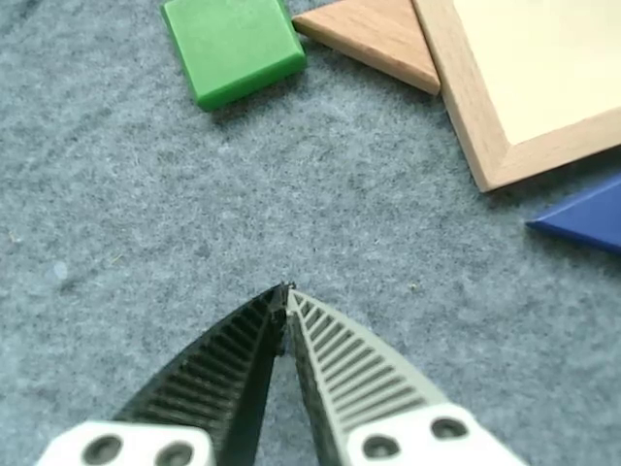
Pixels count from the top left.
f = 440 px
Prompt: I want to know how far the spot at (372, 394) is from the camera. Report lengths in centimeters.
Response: 8.5 centimeters.

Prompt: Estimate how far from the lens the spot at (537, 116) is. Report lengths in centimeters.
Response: 12.5 centimeters.

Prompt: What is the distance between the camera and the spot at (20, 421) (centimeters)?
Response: 14.1 centimeters.

